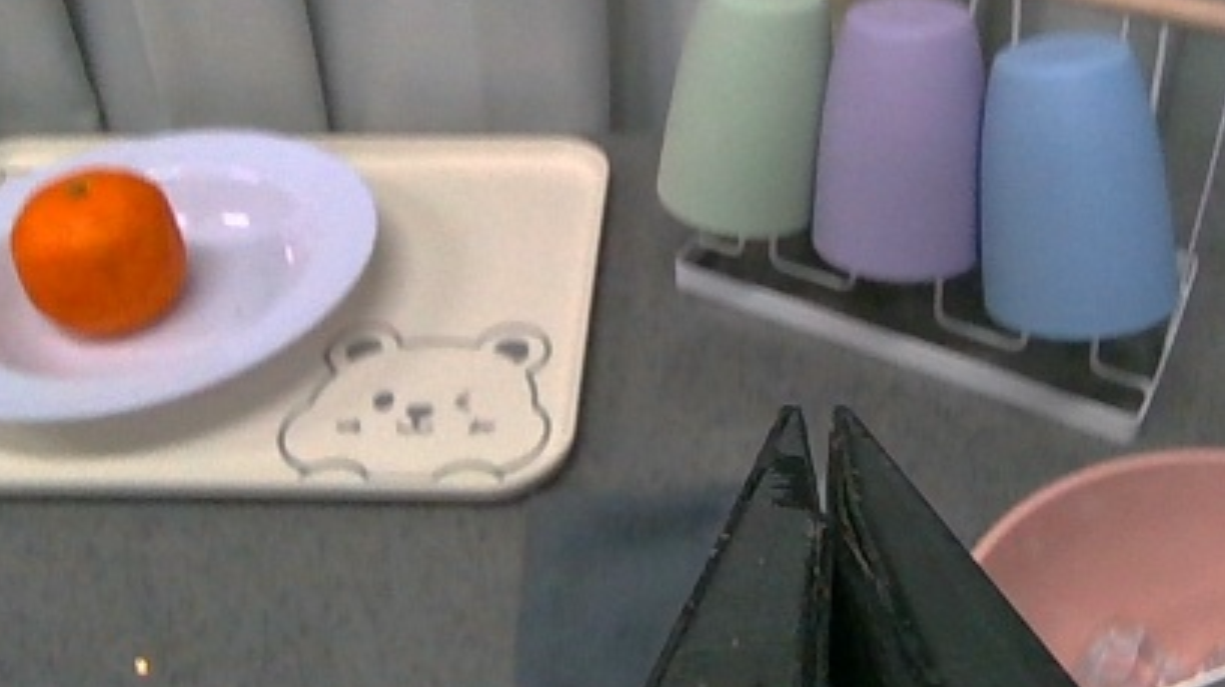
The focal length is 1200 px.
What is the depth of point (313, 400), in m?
0.54
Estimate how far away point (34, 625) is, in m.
0.44
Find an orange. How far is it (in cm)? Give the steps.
Pixel: (100, 259)
Edge pixels: (72, 172), (125, 332)
Size in pixels = sqrt((125 - 72)^2 + (332 - 172)^2) = 169 px
Physical size: about 7.9 cm
Distance = focal length * physical size / size in pixels = 1200 * 7.9 / 169 = 56.1 cm
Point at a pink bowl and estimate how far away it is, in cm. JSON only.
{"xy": [1202, 544], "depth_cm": 37.4}
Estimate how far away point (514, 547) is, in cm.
46.8
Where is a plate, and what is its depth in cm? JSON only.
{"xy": [274, 214], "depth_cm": 65.6}
